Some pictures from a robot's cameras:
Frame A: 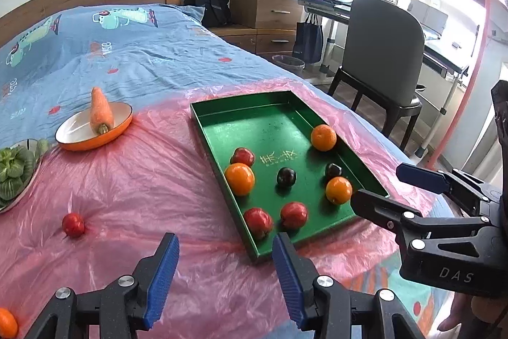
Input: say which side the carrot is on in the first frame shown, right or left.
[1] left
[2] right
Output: [1]
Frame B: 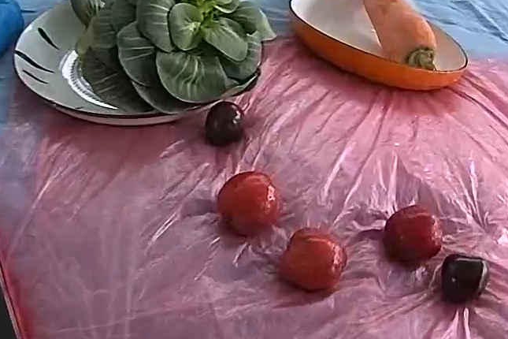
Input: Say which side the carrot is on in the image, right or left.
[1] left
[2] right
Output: [2]
